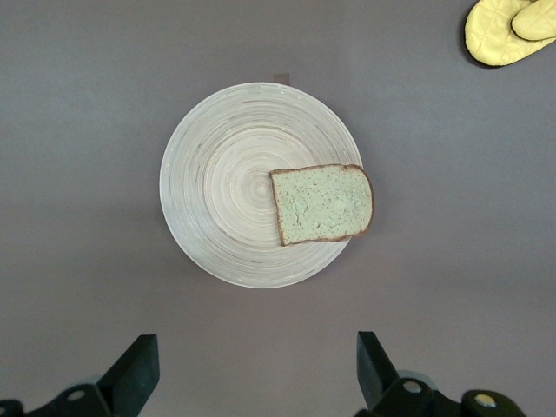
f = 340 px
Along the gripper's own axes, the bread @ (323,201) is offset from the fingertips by 7.1cm right, 4.9cm up and 32.6cm forward.
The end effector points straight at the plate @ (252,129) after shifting 3.3cm left and 15.5cm up.
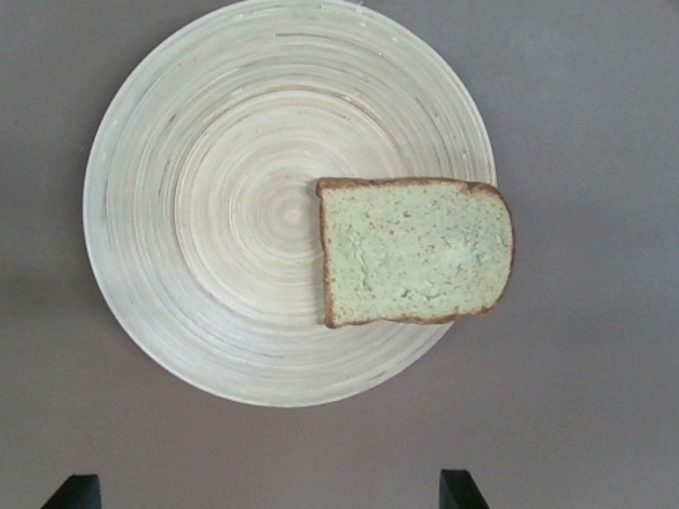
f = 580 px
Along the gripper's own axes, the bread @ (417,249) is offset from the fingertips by 9.1cm right, 5.2cm up and 27.2cm forward.
